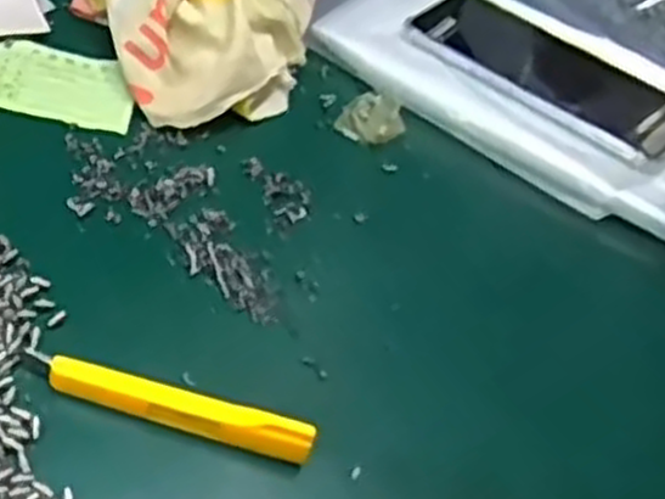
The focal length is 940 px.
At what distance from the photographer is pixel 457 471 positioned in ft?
1.410

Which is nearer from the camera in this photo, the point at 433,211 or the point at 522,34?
the point at 433,211

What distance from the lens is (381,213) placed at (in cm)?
53.6

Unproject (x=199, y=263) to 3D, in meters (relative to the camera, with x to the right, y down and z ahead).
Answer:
(-0.067, 0.007, 0.474)

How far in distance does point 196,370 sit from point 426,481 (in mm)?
105

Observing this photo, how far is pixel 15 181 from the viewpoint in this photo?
18.63 inches

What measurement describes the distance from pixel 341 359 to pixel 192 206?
112 mm

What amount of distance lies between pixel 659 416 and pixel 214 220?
230 millimetres

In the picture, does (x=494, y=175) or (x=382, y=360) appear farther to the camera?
(x=494, y=175)

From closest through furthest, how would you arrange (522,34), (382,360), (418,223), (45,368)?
(45,368), (382,360), (418,223), (522,34)

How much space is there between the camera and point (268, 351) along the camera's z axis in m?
0.448

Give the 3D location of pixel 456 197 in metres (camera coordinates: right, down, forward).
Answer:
(0.064, -0.030, 0.566)

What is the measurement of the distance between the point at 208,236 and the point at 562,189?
20.8 centimetres

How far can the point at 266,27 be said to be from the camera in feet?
1.821

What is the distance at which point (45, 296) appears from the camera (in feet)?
1.406

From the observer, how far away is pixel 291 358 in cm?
45.0

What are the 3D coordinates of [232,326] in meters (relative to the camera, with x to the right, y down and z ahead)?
(-0.049, 0.037, 0.454)

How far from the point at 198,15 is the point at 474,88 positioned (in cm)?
17.2

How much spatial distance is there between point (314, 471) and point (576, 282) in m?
0.204

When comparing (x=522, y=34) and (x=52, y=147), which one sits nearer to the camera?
(x=52, y=147)

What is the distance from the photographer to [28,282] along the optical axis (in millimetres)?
431

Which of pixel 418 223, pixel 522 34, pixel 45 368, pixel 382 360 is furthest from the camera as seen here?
pixel 522 34

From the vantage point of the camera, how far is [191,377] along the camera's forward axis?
428 millimetres
